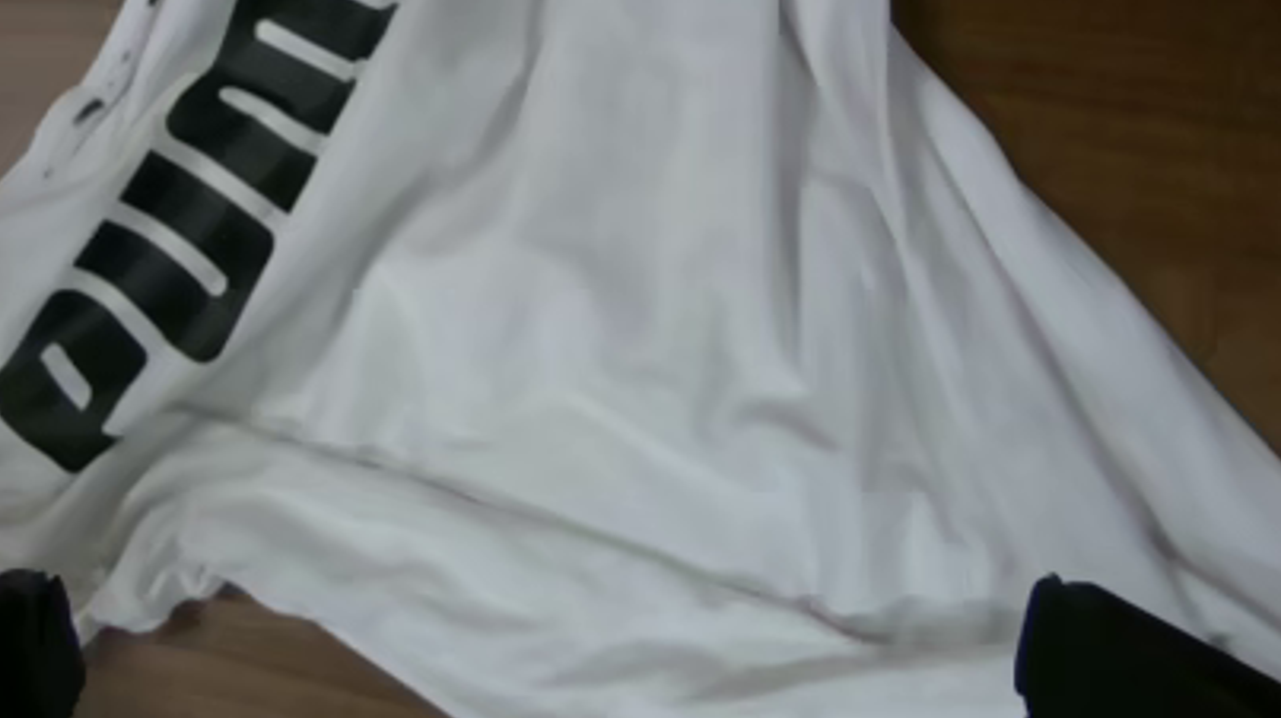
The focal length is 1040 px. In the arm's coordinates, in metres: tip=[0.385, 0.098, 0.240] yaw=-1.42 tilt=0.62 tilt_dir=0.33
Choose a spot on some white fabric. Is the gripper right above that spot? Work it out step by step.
White fabric: pixel (672, 408)
Spot straight below the gripper: (647, 491)
Error right in the picture: about 0.008 m
Error up in the picture: about 0.028 m
Picture right, in the arm's axes = (cos(yaw), sin(yaw)) = (cos(-1.42), sin(-1.42)) = (0.150, -0.989)
Picture up, in the arm's axes = (-sin(yaw), cos(yaw)) = (0.989, 0.150)
Move = error right * picture right + error up * picture up = 0.008 * (0.150, -0.989) + 0.028 * (0.989, 0.150) = (0.029, -0.004) m
Target = tip + move = (0.385, 0.098) + (0.029, -0.004) = (0.414, 0.094) m
Distance to move = sqrt(0.029^2 + (-0.004)^2) = 0.029 m
Lined up (within 0.02 m)? 0.029 >= 0.02, so no
